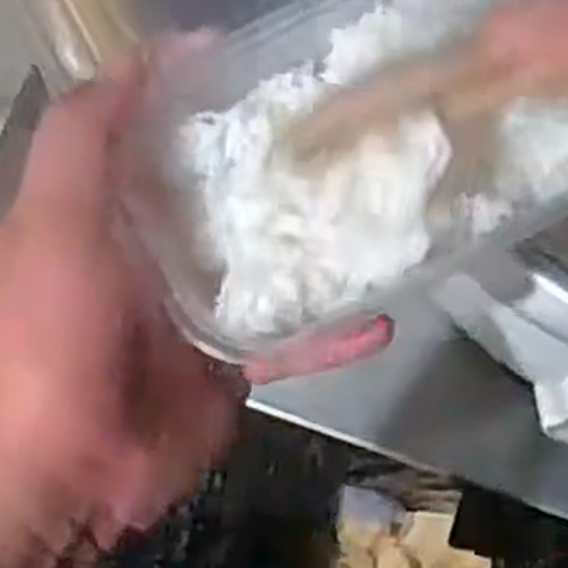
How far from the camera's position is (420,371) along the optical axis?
0.707 metres

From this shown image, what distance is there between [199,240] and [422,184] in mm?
77

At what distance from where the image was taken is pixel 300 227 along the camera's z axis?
375 millimetres

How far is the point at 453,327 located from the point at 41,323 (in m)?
0.402

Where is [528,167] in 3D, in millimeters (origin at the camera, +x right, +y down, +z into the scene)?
(81, -39, 376)

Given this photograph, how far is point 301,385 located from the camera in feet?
2.299

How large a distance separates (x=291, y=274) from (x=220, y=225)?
0.116 feet

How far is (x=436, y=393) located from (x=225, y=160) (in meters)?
0.365

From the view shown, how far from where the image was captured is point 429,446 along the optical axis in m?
0.711

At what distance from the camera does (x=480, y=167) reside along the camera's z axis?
375mm

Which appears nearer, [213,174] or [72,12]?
[213,174]

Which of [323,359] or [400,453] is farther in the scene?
[400,453]

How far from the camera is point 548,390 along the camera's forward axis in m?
0.606

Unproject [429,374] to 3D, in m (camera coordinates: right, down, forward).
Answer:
(0.091, 0.057, 0.707)

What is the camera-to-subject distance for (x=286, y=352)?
1.214ft

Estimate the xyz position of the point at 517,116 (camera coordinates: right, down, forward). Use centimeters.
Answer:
(7.6, -5.4, 37.0)

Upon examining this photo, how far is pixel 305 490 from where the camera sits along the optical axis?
121.3 centimetres

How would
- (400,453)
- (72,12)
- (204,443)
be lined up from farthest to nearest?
(400,453) > (72,12) > (204,443)

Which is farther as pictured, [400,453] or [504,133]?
[400,453]

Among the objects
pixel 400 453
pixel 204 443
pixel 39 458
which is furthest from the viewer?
pixel 400 453

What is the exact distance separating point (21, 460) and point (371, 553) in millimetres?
906

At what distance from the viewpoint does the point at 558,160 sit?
37.6 centimetres
